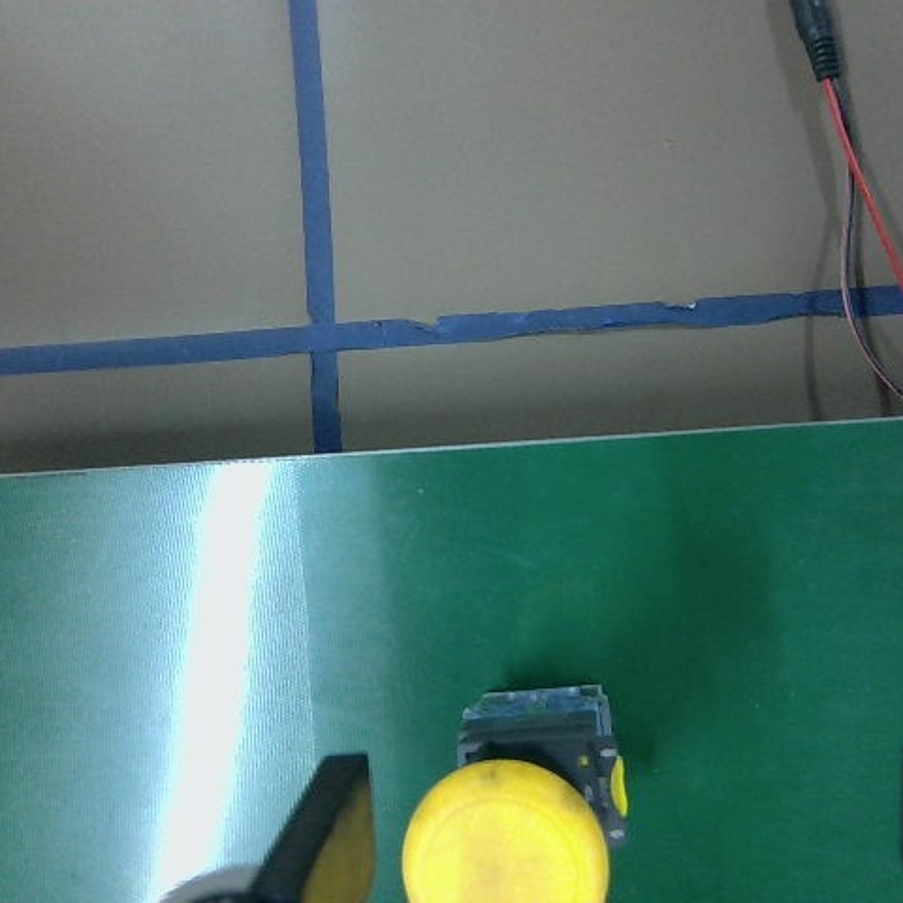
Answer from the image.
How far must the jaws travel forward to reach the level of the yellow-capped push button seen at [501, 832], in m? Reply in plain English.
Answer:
The forward offset of the yellow-capped push button seen at [501, 832] from the gripper's fingertips along the gripper's pointing direction is 0.015 m.
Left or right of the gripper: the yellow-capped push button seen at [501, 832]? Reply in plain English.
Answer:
Relative to the gripper, the yellow-capped push button seen at [501, 832] is on the left.
